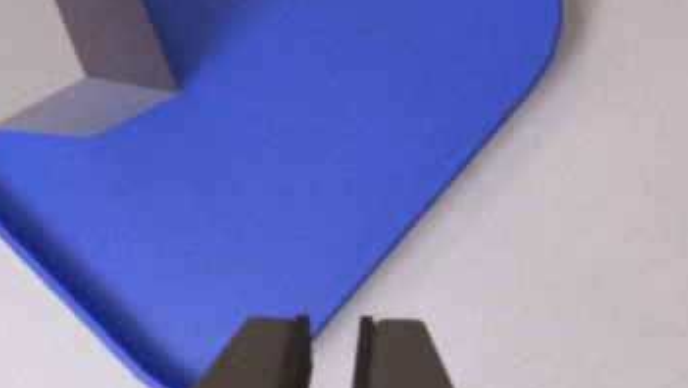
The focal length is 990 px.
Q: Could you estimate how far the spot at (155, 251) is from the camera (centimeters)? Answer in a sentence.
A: The estimated depth of the spot at (155, 251) from the camera is 38.1 centimeters.
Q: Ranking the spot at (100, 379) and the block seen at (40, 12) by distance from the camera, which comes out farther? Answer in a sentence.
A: Of the spot at (100, 379) and the block seen at (40, 12), the one farther from the camera is the spot at (100, 379).
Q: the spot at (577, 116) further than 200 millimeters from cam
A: Yes.
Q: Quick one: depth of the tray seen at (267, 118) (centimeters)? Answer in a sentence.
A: The tray seen at (267, 118) sits 36.5 centimeters from the camera.
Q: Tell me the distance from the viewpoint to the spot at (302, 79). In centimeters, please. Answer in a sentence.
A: The camera sees the spot at (302, 79) at a depth of 36.1 centimeters.
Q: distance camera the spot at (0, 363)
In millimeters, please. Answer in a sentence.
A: The spot at (0, 363) appears at a camera distance of 408 millimeters.
